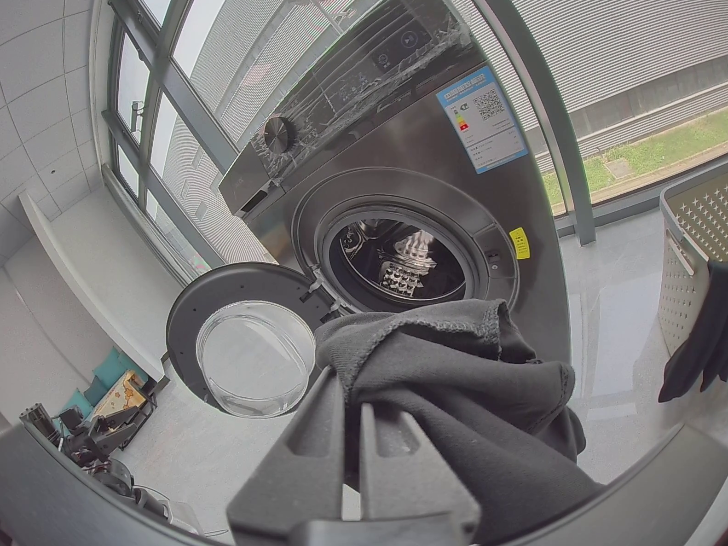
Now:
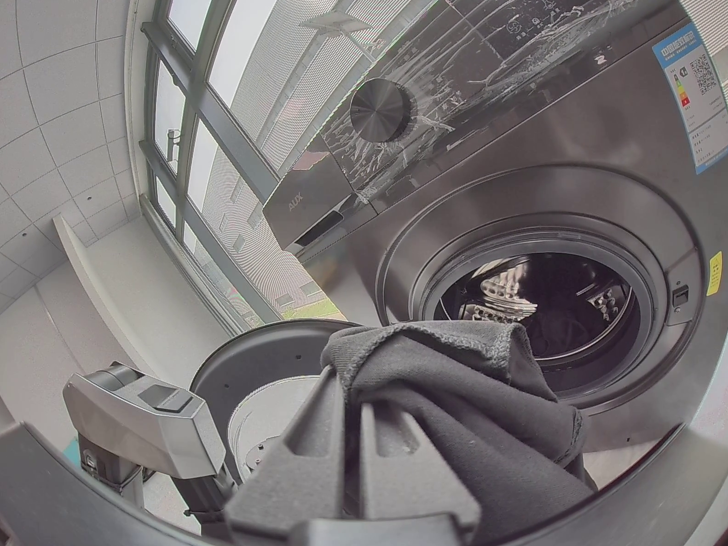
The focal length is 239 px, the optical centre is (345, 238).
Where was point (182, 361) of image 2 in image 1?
[153, 334]
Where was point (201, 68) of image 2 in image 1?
[166, 43]
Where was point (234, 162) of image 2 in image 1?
[195, 133]
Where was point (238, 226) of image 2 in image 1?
[199, 193]
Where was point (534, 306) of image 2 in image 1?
[433, 265]
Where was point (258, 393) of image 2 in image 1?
[216, 314]
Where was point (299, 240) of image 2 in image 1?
[243, 208]
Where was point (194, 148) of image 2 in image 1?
[157, 119]
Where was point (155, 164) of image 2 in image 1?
[117, 133]
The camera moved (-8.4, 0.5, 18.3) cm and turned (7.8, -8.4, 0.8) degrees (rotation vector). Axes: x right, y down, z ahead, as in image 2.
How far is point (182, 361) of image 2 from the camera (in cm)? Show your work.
Same point in image 1: (153, 334)
Lens distortion: too large to triangulate
Depth by eye ≈ 256.4 cm
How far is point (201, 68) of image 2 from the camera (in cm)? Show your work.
Same point in image 1: (166, 43)
Lens distortion: too large to triangulate
Depth by eye ≈ 119.3 cm
